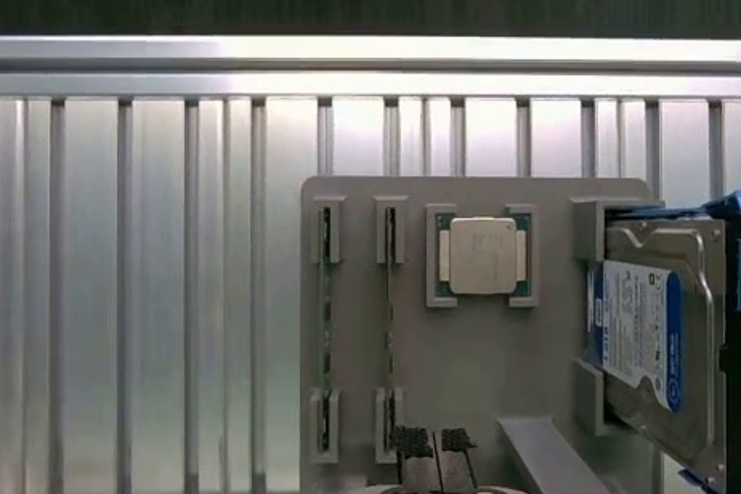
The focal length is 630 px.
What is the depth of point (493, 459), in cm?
37.0
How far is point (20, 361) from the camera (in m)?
0.370
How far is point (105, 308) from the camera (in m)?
0.372
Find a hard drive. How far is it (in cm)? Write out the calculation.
Location: (688, 364)
Edge pixels: (685, 220), (685, 469)
Span in pixels = 469 − 220 = 249 px
Actual span ≈ 10.0 cm
Distance from the camera = focal length × actual span ÷ span in pixels = 630 × 10.0 ÷ 249 = 25.3 cm
